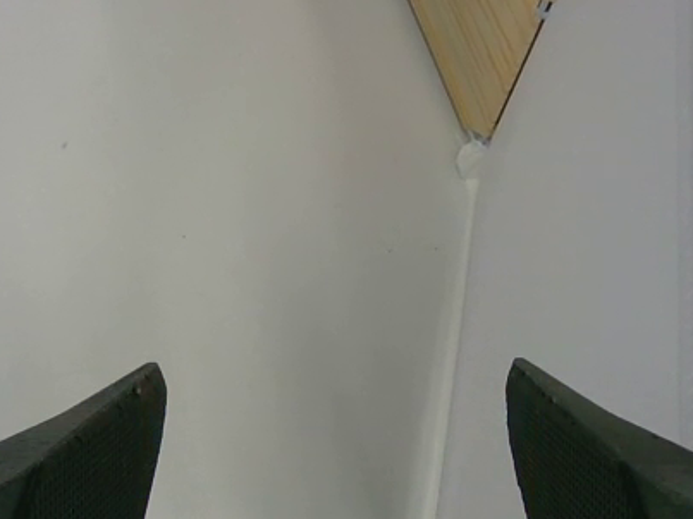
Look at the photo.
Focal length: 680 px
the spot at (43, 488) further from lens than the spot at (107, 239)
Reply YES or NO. NO
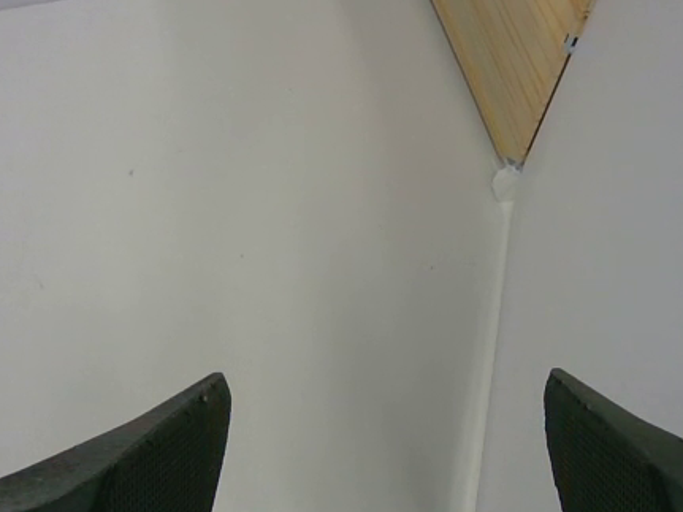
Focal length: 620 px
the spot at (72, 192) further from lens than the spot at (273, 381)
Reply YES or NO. YES
